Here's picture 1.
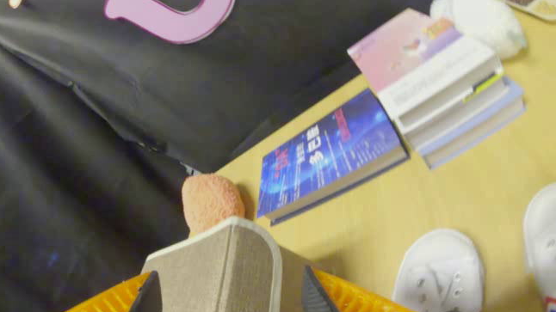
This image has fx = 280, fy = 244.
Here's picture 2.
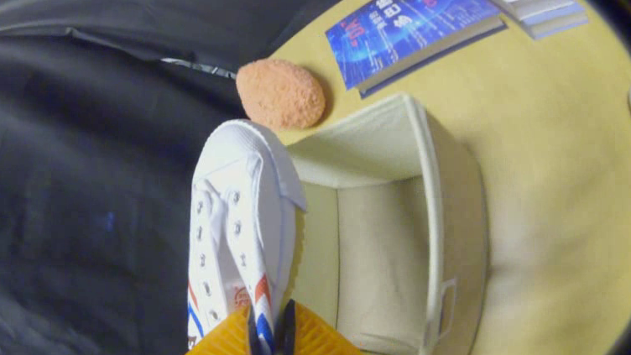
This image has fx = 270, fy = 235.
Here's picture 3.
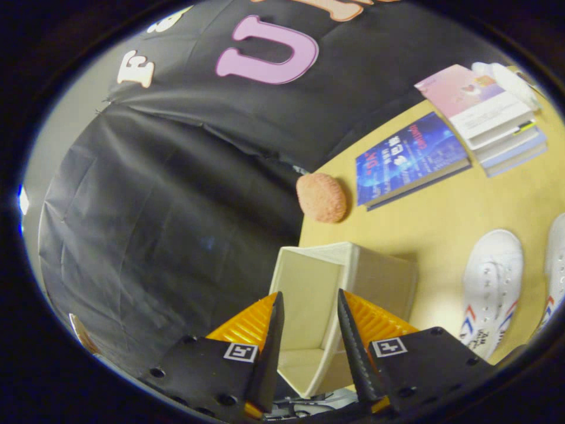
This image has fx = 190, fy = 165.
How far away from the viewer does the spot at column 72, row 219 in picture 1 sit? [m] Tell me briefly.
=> It's 0.594 metres away.
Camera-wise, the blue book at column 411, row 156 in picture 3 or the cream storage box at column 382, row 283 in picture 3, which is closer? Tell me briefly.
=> The cream storage box, it seems.
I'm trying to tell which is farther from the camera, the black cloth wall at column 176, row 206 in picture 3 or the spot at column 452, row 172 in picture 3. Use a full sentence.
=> The black cloth wall at column 176, row 206 in picture 3 is deeper.
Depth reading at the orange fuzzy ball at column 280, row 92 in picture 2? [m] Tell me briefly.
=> Maybe 0.421 metres.
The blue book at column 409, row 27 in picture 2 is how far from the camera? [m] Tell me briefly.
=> 0.320 metres from the camera.
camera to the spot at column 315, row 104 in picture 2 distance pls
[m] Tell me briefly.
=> It's roughly 0.424 metres from the lens.
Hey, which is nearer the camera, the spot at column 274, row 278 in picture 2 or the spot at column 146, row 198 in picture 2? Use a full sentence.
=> The spot at column 274, row 278 in picture 2 is in front.
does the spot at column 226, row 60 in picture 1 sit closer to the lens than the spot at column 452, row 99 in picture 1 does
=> No.
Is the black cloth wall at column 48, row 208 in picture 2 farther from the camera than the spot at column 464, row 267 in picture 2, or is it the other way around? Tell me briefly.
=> The black cloth wall at column 48, row 208 in picture 2.
